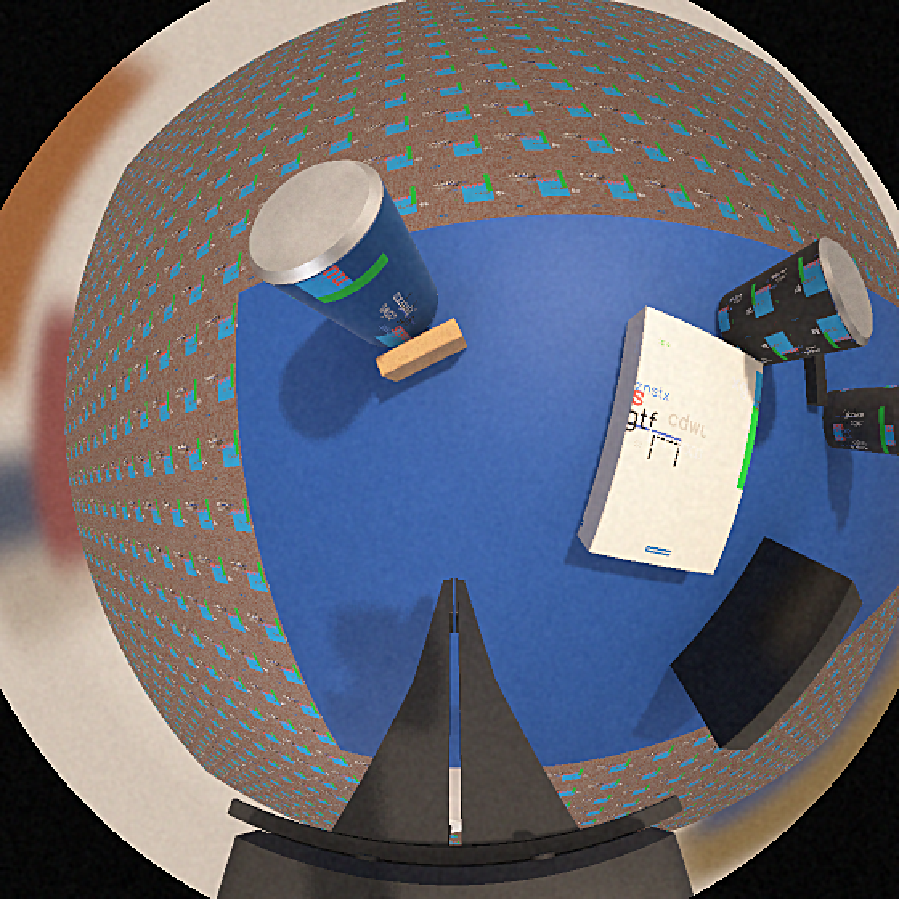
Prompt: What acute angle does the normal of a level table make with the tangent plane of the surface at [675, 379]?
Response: 90 deg

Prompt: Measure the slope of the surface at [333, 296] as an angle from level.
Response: 90 deg

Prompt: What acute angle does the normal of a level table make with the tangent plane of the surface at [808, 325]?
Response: 0 deg

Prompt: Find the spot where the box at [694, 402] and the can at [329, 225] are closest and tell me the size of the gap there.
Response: 13.3 cm

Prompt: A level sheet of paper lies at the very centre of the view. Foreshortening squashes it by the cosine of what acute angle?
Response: 10 deg

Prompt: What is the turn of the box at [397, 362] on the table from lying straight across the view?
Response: 25 deg

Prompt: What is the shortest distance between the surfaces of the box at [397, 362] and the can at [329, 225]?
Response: 0.8 cm

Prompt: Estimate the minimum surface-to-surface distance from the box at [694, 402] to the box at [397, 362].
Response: 10.6 cm

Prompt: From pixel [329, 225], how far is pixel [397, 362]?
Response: 9.9 cm

